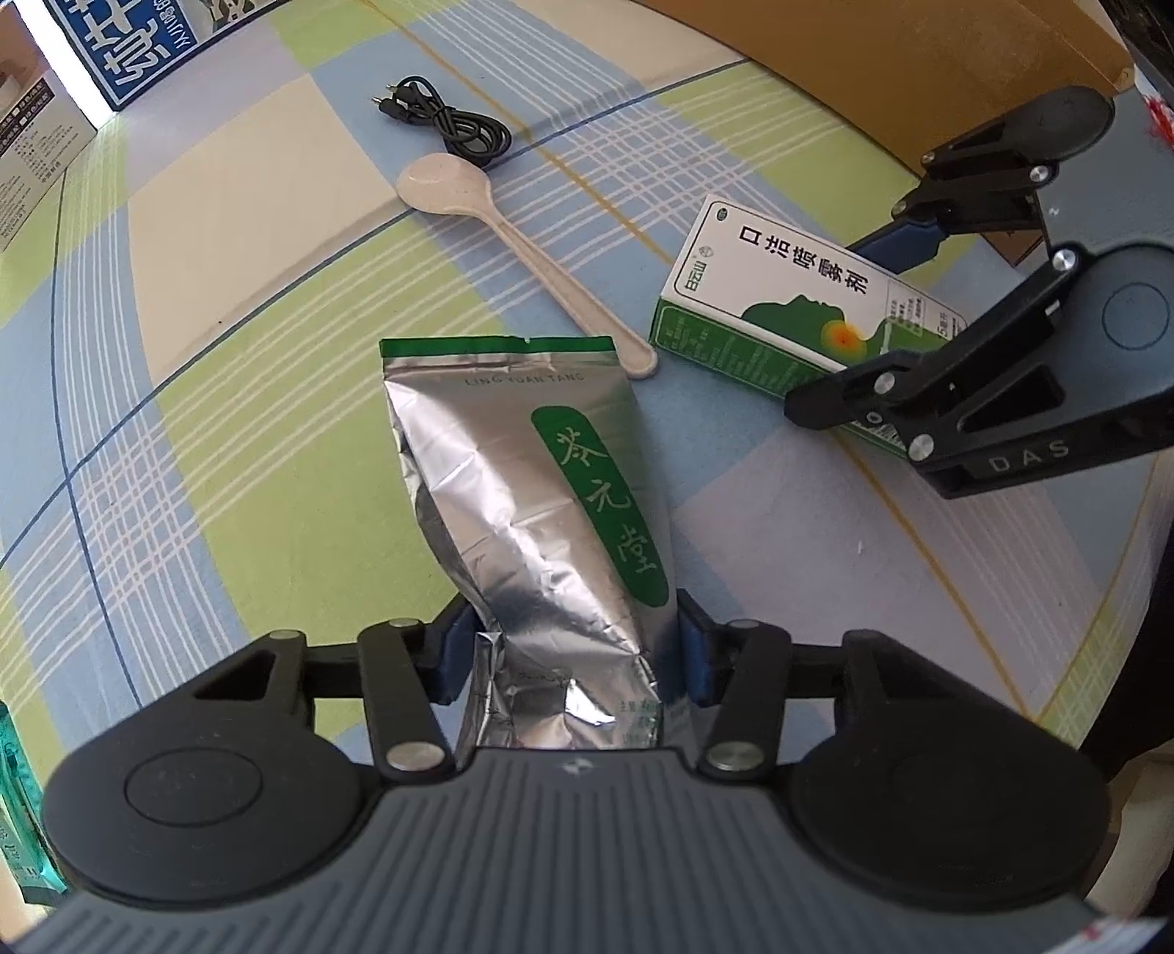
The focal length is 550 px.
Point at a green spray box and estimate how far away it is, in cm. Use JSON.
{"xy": [764, 303], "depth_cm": 16.6}
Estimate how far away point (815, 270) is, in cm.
16.9
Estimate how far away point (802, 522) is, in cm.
17.8
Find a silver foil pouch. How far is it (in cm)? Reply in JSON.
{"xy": [523, 448], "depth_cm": 13.3}
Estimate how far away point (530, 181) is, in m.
0.224
